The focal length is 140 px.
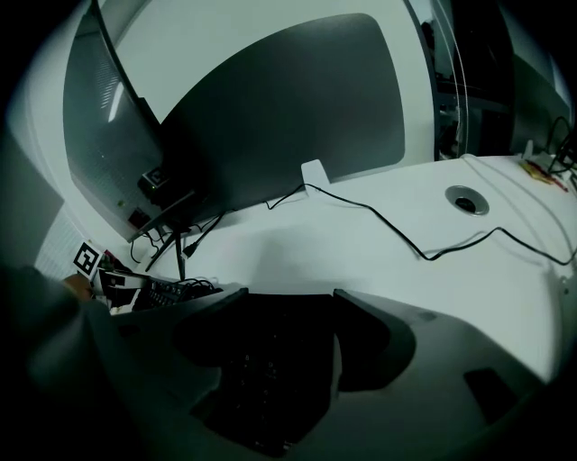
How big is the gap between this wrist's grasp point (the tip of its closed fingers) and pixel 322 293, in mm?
42

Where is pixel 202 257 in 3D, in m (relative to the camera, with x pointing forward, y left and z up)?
(0.246, 0.176, -0.063)

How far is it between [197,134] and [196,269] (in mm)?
248

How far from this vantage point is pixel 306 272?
5.62 inches

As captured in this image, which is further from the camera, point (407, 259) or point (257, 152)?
point (257, 152)

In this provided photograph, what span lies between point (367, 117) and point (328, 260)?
0.204 metres

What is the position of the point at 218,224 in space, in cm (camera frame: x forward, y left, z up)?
(32.6, 18.1, 0.6)

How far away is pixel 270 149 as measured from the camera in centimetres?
20.3

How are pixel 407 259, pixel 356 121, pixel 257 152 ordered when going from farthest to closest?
pixel 257 152, pixel 356 121, pixel 407 259

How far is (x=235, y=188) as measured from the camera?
27.2cm

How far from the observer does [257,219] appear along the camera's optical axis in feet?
0.869

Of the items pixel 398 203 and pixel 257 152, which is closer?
pixel 398 203

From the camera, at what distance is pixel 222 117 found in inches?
6.61

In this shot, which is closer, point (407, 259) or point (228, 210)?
point (407, 259)

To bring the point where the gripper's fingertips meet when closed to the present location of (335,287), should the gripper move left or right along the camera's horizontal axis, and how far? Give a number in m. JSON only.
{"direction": "right", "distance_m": 0.051}

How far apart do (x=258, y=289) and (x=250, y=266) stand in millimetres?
41

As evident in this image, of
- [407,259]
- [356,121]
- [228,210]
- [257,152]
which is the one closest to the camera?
[407,259]

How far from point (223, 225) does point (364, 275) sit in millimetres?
305

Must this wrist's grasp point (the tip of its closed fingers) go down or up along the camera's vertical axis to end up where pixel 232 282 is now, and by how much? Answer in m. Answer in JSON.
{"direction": "down", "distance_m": 0.023}

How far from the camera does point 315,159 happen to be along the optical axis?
206mm

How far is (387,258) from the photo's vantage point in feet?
0.381

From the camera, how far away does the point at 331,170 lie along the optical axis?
0.216 m

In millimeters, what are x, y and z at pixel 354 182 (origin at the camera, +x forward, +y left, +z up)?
(226, -117, 80)

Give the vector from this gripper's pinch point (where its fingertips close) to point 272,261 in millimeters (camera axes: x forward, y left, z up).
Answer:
(66, 15, 8)

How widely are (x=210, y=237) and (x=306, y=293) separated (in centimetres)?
26.5

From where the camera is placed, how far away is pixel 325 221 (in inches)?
7.35

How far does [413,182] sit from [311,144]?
174mm
